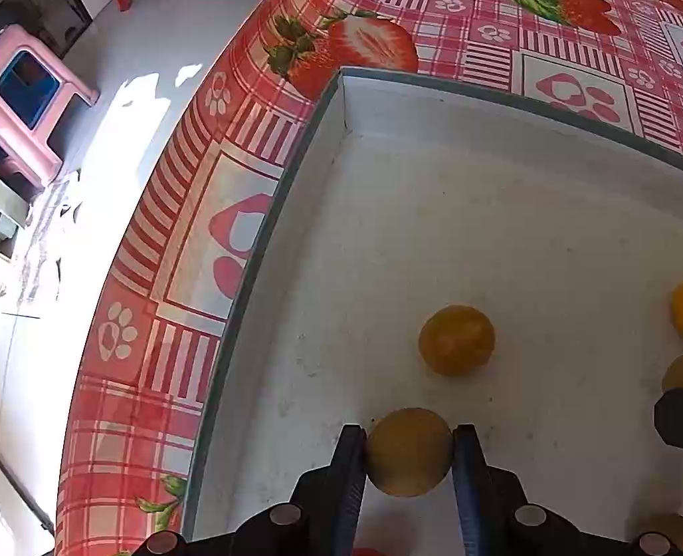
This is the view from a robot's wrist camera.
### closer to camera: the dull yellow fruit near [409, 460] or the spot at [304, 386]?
The dull yellow fruit near [409, 460]

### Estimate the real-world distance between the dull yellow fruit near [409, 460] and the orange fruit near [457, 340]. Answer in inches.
1.5in

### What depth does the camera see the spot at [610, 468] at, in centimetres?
10.9cm

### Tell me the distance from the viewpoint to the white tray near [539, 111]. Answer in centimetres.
13.4cm

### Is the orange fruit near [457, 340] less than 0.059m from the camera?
No

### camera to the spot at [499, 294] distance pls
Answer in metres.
0.139m

